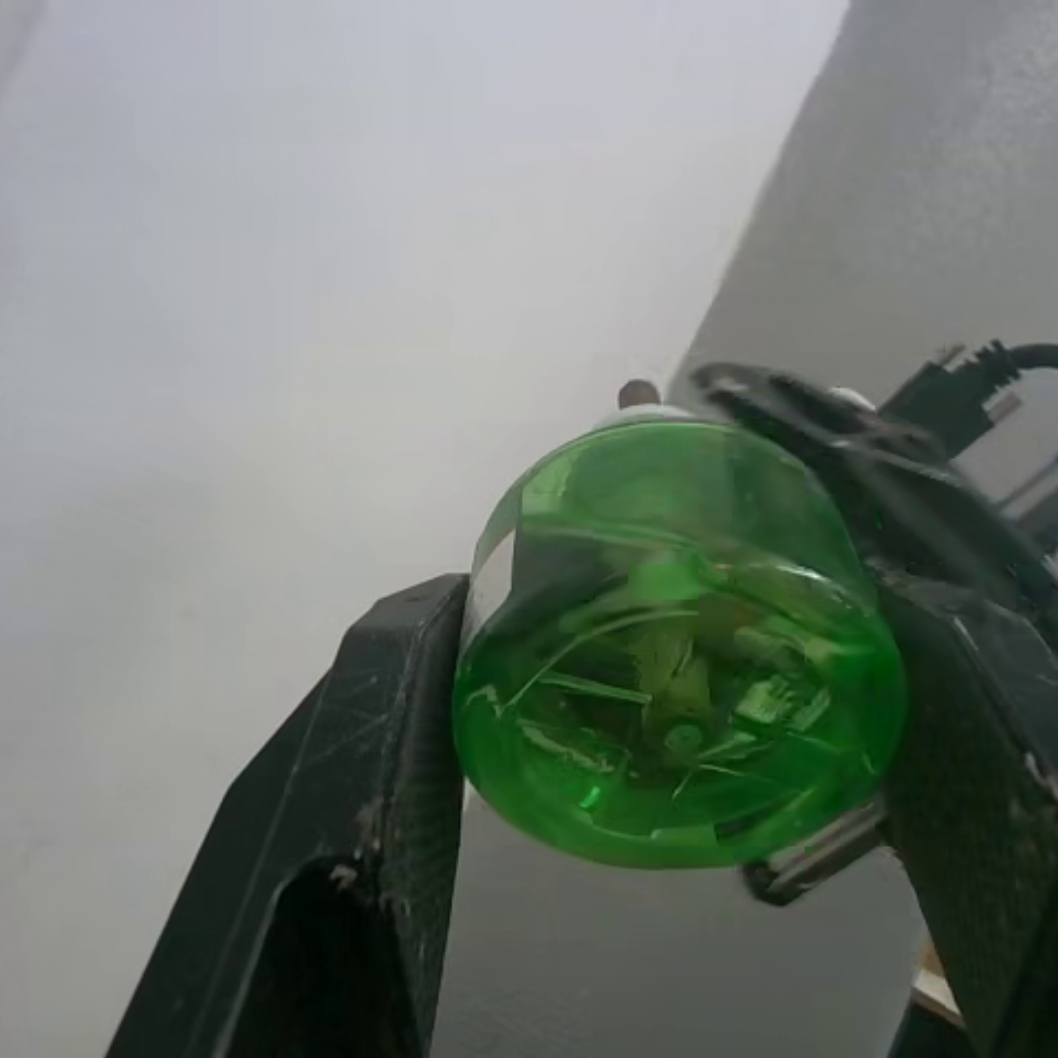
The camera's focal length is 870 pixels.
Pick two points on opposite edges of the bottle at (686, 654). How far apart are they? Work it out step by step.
Actual span ≈ 4.8 cm
Opposite edges: (650, 870), (725, 424)
Span in pixels = √((725 - 650)² + (870 - 424)²) = 452 px
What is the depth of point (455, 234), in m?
0.320
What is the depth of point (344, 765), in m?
0.065
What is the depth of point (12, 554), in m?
0.202
